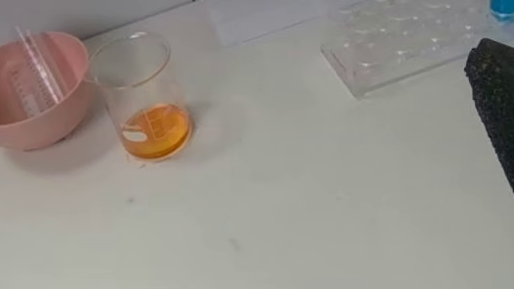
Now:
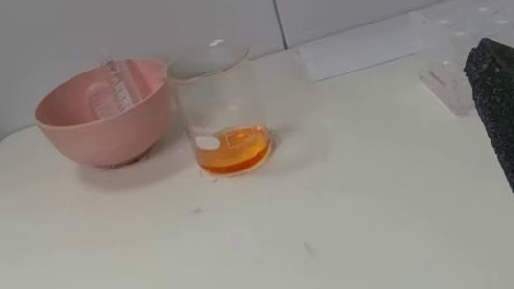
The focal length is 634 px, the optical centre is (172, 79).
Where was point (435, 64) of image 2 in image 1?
[335, 45]
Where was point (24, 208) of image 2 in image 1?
out of view
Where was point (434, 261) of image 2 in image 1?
[338, 257]
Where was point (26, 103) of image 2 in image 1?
out of view
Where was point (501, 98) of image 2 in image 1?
on the gripper
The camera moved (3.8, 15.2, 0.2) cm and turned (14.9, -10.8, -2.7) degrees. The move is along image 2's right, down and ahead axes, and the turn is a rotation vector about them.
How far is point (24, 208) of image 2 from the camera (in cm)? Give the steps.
Match in image 1: out of view, so can't triangulate
Estimated depth ≈ 62.6 cm
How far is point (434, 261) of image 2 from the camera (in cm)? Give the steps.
Match in image 1: (338, 257)
Lens distortion: small
Without the rotation = (338, 257) rotated by (-14.9, 10.8, 2.7) degrees = (491, 490)
Shift in y = 490 − 261 = 229 px
Pixels from centre = 490 − 79 = 411 px
Depth = (focal length × move down − pixels from centre × move ahead) ÷ shift = (634 × 15.2 − 411 × 0.2) ÷ 229 = (9636.8 − 82.2) ÷ 229 = 9554.6 ÷ 229 = 41.7 cm
